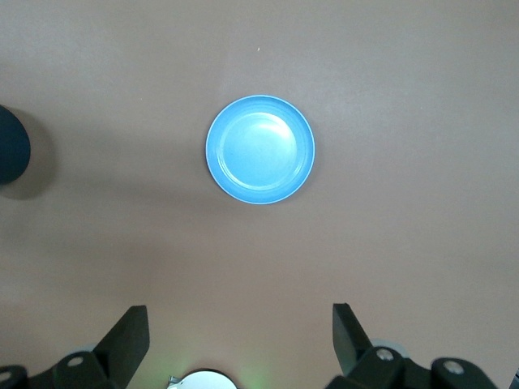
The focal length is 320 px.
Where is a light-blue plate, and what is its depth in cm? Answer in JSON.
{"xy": [260, 146], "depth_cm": 58.2}
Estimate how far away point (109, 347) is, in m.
0.114
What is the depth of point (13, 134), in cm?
55.2
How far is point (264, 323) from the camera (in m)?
0.665
